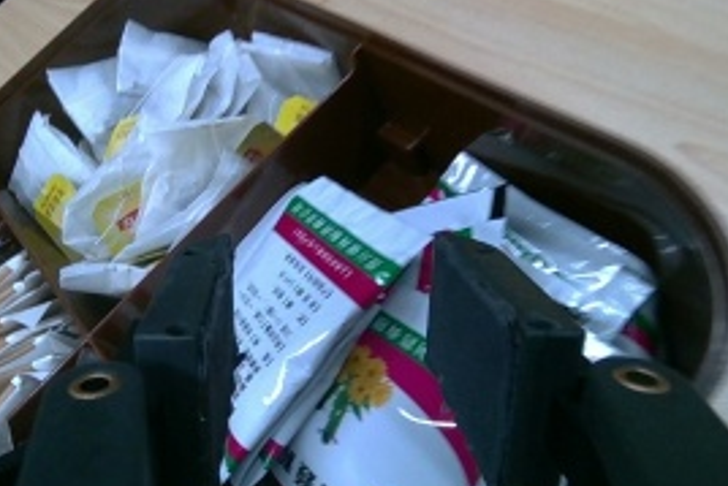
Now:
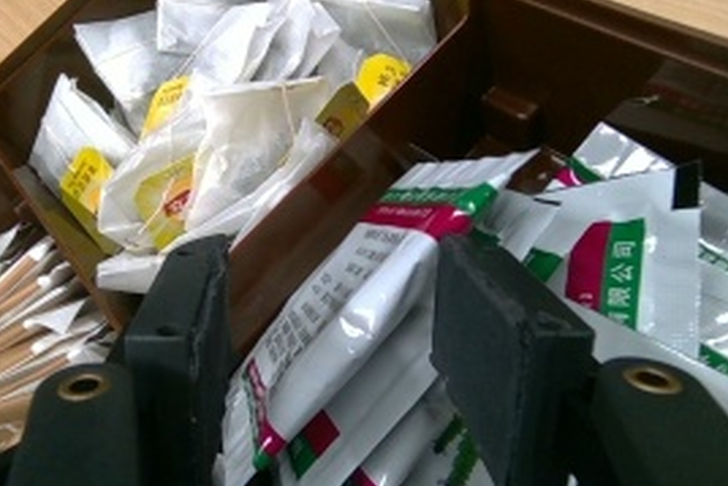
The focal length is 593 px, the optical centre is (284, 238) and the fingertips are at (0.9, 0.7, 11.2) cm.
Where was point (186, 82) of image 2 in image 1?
[136, 120]
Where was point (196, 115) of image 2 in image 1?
[143, 147]
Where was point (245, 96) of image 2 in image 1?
[182, 132]
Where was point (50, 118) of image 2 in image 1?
[26, 149]
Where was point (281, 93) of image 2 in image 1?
[210, 130]
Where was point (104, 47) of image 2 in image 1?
[73, 89]
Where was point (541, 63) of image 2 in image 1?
[415, 106]
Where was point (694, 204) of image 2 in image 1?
[501, 216]
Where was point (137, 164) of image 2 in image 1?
[94, 187]
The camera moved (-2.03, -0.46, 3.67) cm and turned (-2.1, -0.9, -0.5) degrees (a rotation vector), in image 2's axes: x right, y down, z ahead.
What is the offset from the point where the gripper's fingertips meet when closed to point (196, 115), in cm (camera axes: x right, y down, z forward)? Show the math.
Same point in image 1: (143, 147)
Lens distortion: small
Without the rotation = (143, 147) rotated by (2.1, 0.9, 0.5) degrees = (153, 124)
Shift in x = 153 − 196 = -43 px
Pixels from centre = 153 − 284 = -131 px
Depth = (focal length × move right − pixels from centre × move ahead) ÷ shift = (593 × (-2.03) − (-131) × 3.67) ÷ (-43) = (-1203.79 − (-480.77)) ÷ (-43) = -723.02 ÷ (-43) = 16.8 cm
Right of the camera = (x − centre x) × depth ÷ focal length = (196 − 284) × 16.8 ÷ 593 = -2.5 cm
Down from the camera = (y − centre y) × depth ÷ focal length = (115 − 238) × 16.8 ÷ 593 = -3.5 cm
Offset = (right, down, depth) − fingertips = (-2.5, -3.5, 16.8) − (0.9, 0.7, 11.2) = (-3.4, -4.2, 5.6) cm
Is that point where the fingertips would close? no
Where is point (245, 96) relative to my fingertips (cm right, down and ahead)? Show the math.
Same point in image 1: (182, 132)
Lens distortion: small
Without the rotation = (182, 132) rotated by (2.1, 0.9, 0.5) degrees = (192, 109)
Shift in x = 192 − 245 = -53 px
Pixels from centre = 192 − 284 = -92 px
Depth = (focal length × move right − pixels from centre × move ahead) ÷ shift = (593 × (-2.03) − (-92) × 3.67) ÷ (-53) = (-1203.79 − (-337.64)) ÷ (-53) = -866.15 ÷ (-53) = 16.3 cm
Right of the camera = (x − centre x) × depth ÷ focal length = (245 − 284) × 16.3 ÷ 593 = -1.1 cm
Down from the camera = (y − centre y) × depth ÷ focal length = (96 − 238) × 16.3 ÷ 593 = -3.9 cm
Offset = (right, down, depth) − fingertips = (-1.1, -3.9, 16.3) − (0.9, 0.7, 11.2) = (-2.0, -4.6, 5.1) cm
Is that point where the fingertips would close? no
